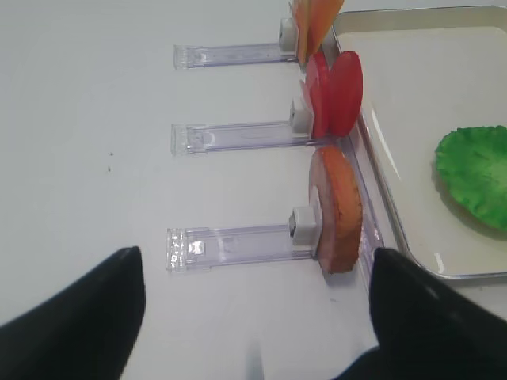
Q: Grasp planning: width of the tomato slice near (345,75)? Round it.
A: About 3 centimetres.
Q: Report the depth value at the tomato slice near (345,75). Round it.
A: About 36 centimetres.
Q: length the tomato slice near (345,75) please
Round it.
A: About 8 centimetres.
